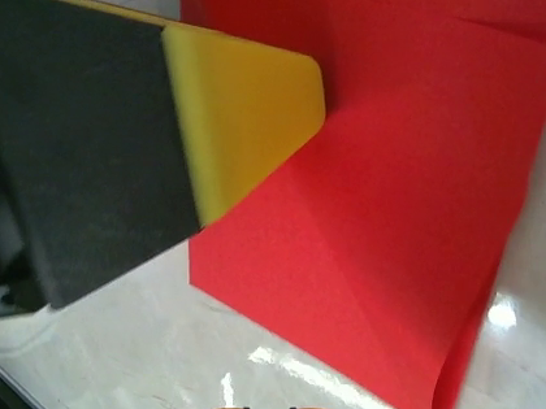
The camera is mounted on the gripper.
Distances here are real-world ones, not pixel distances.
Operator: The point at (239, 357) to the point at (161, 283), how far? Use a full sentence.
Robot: The vector from the point at (239, 357) to the point at (161, 283) has a length of 4 centimeters.
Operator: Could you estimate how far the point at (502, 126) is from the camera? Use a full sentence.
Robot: The estimated depth of the point at (502, 126) from the camera is 9 centimeters.
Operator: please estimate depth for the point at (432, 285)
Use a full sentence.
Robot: The range from the camera to the point at (432, 285) is 11 centimeters.
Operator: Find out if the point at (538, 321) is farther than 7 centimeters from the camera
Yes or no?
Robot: Yes.
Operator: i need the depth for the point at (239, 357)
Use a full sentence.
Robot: The camera is separated from the point at (239, 357) by 17 centimeters.
